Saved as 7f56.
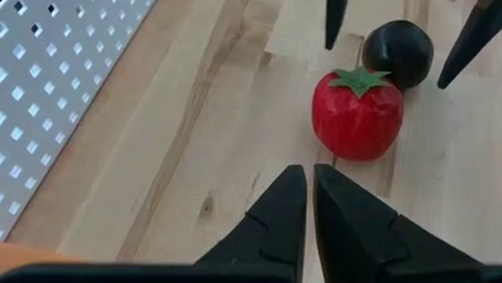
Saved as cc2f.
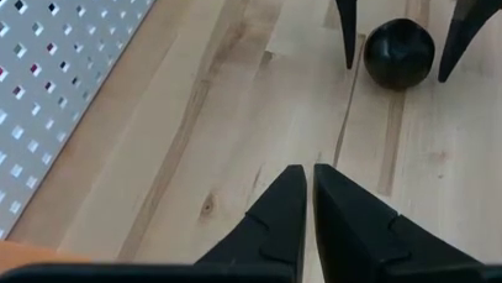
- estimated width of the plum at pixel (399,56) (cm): 5
